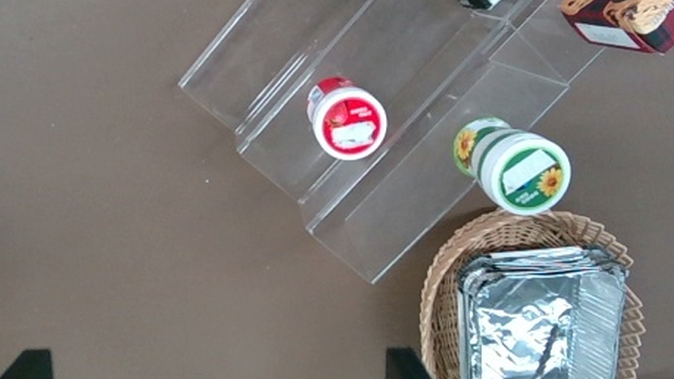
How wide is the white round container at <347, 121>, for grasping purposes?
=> 4.8 cm
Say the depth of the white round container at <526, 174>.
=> 37.9 cm
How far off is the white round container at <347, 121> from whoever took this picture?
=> 39.2 cm
